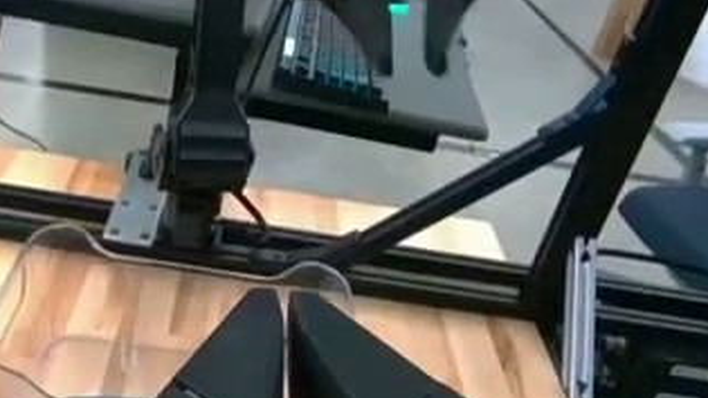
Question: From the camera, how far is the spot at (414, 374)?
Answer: 0.080 m

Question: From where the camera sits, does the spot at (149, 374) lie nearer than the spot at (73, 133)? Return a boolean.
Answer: True

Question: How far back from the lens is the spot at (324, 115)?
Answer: 0.974 m

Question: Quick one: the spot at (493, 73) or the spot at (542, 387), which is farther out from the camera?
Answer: The spot at (493, 73)

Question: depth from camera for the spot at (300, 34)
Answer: 1.089 m

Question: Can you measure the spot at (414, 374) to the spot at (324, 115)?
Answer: 0.905 m

